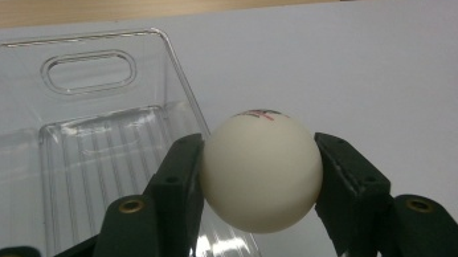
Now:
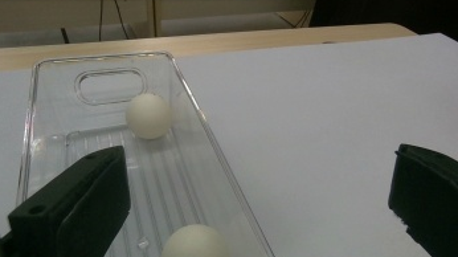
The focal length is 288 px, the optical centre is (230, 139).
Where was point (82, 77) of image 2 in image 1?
[51, 64]
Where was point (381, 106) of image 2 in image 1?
[406, 89]
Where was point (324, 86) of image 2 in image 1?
[344, 61]
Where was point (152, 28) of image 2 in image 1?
out of view
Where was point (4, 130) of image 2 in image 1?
out of view
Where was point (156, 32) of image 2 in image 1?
out of view
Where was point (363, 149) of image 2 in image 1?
[384, 146]
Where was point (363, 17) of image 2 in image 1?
out of view
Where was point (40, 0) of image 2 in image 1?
out of view
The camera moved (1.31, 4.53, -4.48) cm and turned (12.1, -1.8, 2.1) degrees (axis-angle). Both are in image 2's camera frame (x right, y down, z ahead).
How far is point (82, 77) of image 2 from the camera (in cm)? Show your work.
In image 1: (51, 64)
Lens distortion: small
Corrected for the turn = (51, 64) rotated by (-12.1, 1.8, -2.1) degrees = (67, 133)
Disparity in y = 133 − 77 = 56 px
Pixels from centre = 133 − 139 = -6 px
Depth = (focal length × move down − pixels from centre × move ahead) ÷ disparity = (288 × 4.53 − (-6) × (-4.48)) ÷ 56 = (1304.64 − 26.88) ÷ 56 = 1277.76 ÷ 56 = 22.8 cm
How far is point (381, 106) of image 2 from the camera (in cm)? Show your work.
In image 1: (406, 89)
Lens distortion: small
Corrected for the turn = (406, 89) rotated by (-12.1, 1.8, -2.1) degrees = (415, 143)
Disparity in y = 143 − 106 = 37 px
Pixels from centre = 143 − 139 = 4 px
Depth = (focal length × move down − pixels from centre × move ahead) ÷ disparity = (288 × 4.53 − 4 × (-4.48)) ÷ 37 = (1304.64 − (-17.92)) ÷ 37 = 1322.56 ÷ 37 = 35.7 cm
